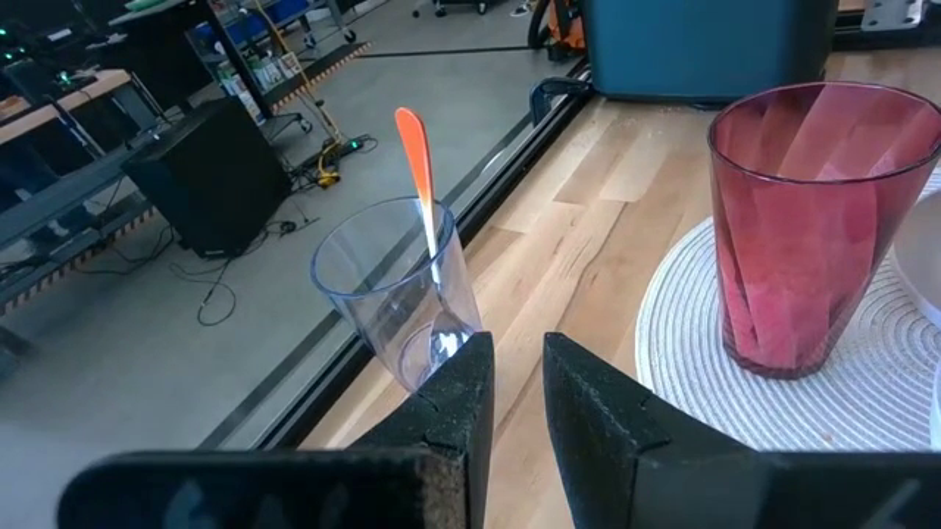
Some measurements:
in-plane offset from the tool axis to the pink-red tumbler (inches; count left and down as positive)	(-5.2, -0.3)
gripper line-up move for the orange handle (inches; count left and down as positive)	(1.7, -0.9)
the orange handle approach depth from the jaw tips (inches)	7.0
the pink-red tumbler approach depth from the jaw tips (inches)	3.8
